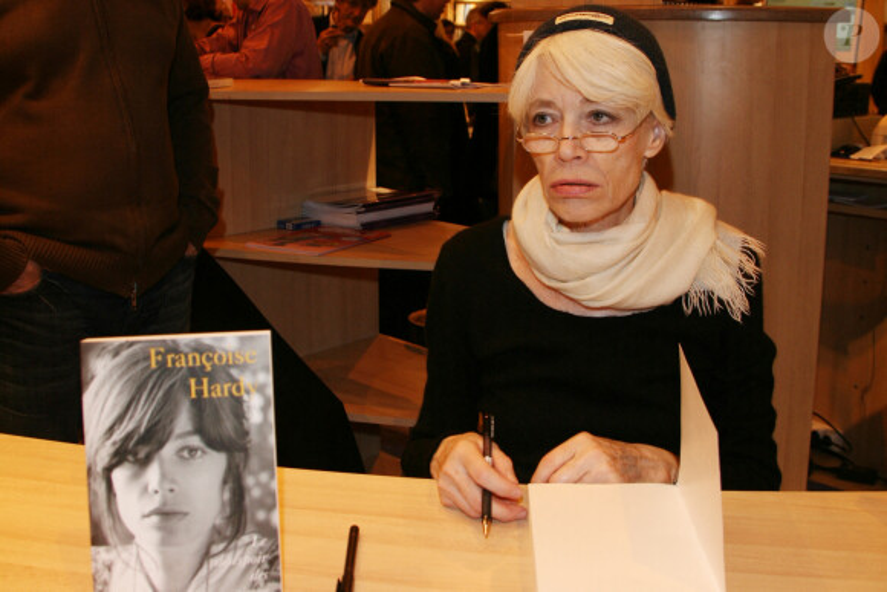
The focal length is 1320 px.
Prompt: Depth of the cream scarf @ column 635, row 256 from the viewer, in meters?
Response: about 1.502 m

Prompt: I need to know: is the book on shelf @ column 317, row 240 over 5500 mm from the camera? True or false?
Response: false

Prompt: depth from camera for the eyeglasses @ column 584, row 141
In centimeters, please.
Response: about 145.3 cm

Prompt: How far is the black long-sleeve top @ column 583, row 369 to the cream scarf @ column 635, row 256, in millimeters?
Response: about 142 mm

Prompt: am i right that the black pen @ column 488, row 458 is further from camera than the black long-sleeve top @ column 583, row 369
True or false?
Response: false

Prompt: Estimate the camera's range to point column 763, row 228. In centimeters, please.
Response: about 209.9 cm

